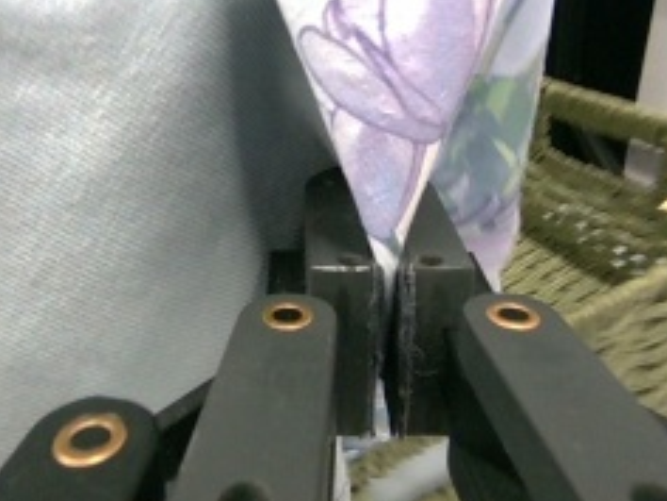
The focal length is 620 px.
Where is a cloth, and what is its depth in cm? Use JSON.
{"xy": [24, 140], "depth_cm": 11.5}
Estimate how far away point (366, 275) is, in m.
0.081
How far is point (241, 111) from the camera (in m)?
0.132
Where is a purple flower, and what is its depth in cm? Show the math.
Pixel: (391, 52)
Endpoints: (322, 24), (461, 94)
Span in pixels = √((461 - 322)² + (94 - 24)²) = 156 px
Actual span ≈ 2.1 cm
Distance from the camera = focal length × actual span / span in pixels = 620 × 2.1 / 156 = 8.3 cm
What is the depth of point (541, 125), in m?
0.381
